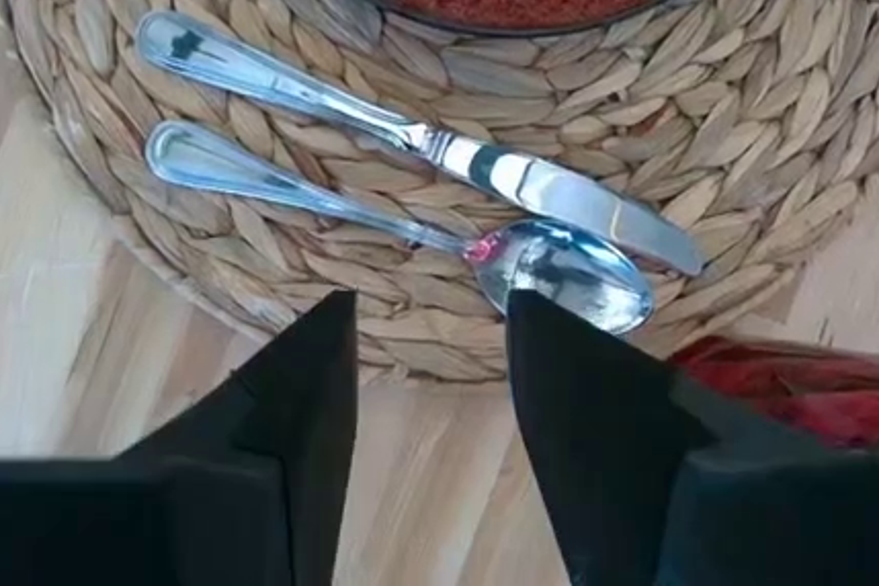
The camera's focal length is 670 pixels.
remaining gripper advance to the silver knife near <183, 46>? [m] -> 0.143 metres along the approach axis.
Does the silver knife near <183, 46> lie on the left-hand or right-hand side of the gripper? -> Left, judging by the image.
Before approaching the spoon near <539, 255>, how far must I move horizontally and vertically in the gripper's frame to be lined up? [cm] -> To center the spoon near <539, 255> on the tool axis, the gripper moves 4.4 centimetres to the right and 3.2 centimetres down.
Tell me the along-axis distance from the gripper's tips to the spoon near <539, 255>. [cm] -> Around 10.4 centimetres forward.
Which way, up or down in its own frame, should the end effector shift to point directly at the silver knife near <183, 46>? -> In gripper coordinates, the vertical direction toward the silver knife near <183, 46> is up.
